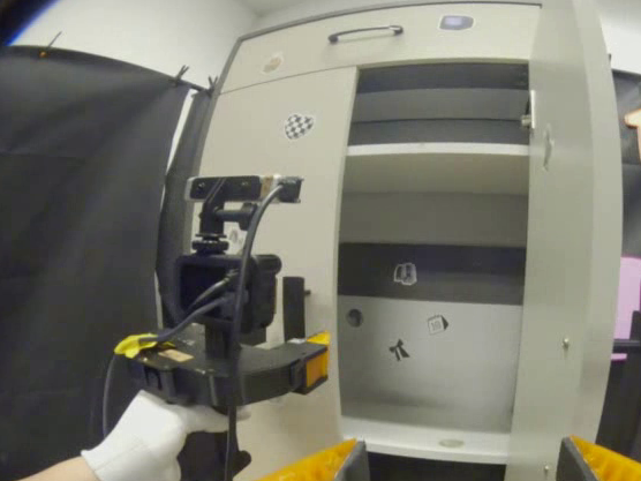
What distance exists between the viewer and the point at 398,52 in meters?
0.484

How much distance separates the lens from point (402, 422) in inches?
22.59

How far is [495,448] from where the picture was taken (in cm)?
40.4

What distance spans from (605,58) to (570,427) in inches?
9.06

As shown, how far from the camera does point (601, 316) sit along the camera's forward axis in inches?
5.01

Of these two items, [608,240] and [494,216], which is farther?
[494,216]

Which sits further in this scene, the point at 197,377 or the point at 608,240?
the point at 197,377

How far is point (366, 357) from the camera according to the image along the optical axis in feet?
2.661

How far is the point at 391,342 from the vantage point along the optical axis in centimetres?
78.8

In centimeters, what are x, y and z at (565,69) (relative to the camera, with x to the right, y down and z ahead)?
(14.6, -14.3, 18.8)

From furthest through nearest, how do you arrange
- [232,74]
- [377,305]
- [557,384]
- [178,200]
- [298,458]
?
[178,200], [377,305], [232,74], [298,458], [557,384]

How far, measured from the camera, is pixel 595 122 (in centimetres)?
13.7

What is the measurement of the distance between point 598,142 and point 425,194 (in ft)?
2.073

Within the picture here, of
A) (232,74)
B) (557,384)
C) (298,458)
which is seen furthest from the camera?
(232,74)

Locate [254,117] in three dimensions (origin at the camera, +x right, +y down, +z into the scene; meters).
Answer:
(-0.119, -0.220, 0.559)

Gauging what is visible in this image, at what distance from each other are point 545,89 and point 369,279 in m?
0.615

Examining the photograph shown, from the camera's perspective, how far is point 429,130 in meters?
0.737

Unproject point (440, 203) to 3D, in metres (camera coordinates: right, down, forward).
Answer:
(0.246, -0.092, 0.744)

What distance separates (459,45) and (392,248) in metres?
0.498

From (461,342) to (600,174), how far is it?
0.669m

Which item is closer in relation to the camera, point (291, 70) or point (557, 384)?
point (557, 384)

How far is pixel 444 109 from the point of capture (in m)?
0.649

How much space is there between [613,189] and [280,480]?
0.650 feet
